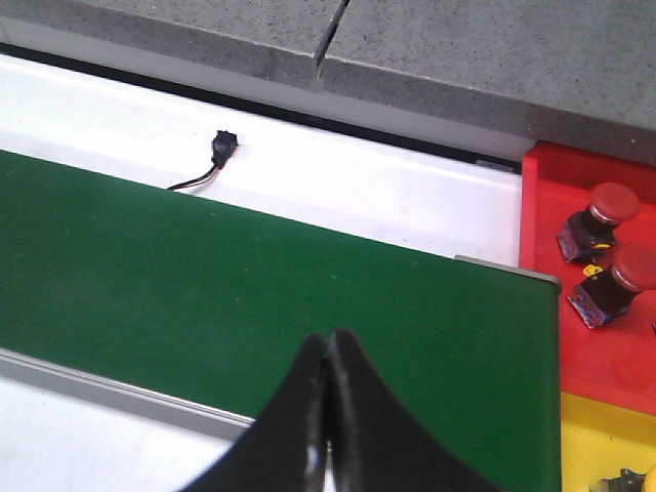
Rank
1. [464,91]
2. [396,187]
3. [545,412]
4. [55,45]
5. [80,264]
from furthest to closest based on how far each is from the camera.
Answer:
1. [55,45]
2. [396,187]
3. [464,91]
4. [80,264]
5. [545,412]

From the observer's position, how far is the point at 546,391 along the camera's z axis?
0.312 meters

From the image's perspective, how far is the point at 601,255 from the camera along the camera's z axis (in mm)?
431

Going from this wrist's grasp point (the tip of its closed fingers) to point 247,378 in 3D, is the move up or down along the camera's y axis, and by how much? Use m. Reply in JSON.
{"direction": "down", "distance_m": 0.056}

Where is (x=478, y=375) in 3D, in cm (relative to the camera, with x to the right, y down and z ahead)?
(9.2, 8.8, 31.6)

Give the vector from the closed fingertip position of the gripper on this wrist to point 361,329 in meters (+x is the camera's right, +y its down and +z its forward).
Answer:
(0.019, 0.030, 0.213)

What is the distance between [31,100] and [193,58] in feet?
0.615

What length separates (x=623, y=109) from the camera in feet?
1.431

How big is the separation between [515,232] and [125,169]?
1.232ft

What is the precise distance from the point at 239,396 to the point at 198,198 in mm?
156

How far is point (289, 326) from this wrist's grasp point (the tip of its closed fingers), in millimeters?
216

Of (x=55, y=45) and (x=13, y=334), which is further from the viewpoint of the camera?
(x=55, y=45)

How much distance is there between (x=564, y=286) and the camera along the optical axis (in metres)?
0.433

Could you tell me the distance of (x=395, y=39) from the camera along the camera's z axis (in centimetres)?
47.7

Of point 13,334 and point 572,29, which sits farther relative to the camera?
point 572,29

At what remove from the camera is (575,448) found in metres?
0.354

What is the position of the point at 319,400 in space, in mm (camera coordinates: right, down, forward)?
(-2, 28, 85)

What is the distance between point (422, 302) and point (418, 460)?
28.3 centimetres

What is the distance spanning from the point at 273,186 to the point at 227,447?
0.239 metres

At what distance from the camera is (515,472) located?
0.937 ft

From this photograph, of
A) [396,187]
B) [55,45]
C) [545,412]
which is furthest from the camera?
[55,45]

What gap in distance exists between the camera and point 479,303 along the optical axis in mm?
345

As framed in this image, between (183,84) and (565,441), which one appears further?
(183,84)

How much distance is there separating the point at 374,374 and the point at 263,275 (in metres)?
0.263

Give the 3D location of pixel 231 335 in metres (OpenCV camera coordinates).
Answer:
(-0.065, 0.065, 0.323)

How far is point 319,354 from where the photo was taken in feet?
0.327

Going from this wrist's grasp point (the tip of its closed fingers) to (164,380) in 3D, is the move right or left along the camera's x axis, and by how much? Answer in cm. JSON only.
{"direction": "left", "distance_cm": 10.2}
